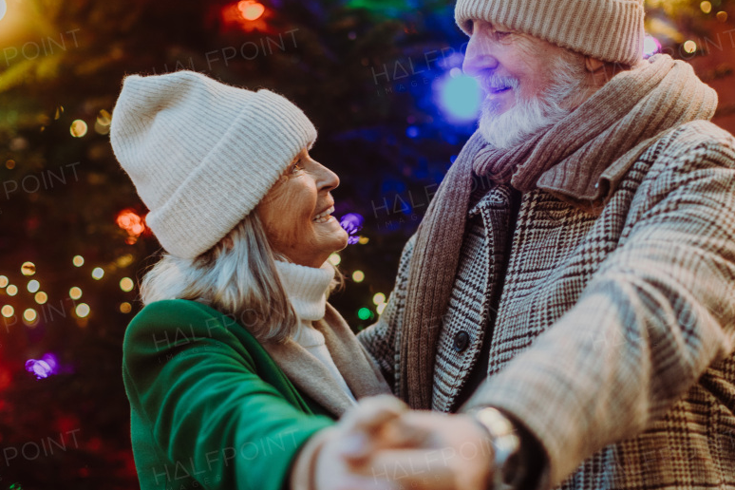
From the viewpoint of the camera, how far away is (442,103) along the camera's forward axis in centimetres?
259

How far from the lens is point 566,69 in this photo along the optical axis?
1.64m

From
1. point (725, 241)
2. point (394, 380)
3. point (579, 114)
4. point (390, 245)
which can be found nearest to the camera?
point (725, 241)

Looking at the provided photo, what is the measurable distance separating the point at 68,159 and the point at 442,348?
59.3 inches

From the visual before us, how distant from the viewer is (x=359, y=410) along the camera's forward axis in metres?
0.76

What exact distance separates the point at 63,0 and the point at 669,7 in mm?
1899

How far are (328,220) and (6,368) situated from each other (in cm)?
148

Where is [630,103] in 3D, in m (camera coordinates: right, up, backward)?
(0.43, 0.23, -1.44)

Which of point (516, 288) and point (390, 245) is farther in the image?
point (390, 245)

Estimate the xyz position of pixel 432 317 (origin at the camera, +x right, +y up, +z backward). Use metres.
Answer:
(0.12, -0.14, -1.65)

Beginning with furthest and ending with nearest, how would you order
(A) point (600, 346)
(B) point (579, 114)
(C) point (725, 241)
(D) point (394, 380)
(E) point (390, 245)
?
(E) point (390, 245) > (D) point (394, 380) > (B) point (579, 114) > (C) point (725, 241) > (A) point (600, 346)

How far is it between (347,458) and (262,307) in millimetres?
712

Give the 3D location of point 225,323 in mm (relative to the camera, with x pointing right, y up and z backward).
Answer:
(-218, -120, -1343)

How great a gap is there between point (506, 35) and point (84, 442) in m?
1.78

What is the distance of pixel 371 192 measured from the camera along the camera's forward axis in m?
2.61

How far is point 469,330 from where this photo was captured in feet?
5.05

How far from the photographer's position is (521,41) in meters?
1.65

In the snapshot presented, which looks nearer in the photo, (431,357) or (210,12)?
(431,357)

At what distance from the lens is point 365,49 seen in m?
2.54

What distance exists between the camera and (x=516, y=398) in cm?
83

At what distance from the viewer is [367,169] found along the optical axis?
105 inches

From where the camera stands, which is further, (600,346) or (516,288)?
(516,288)

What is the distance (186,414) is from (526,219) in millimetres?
704
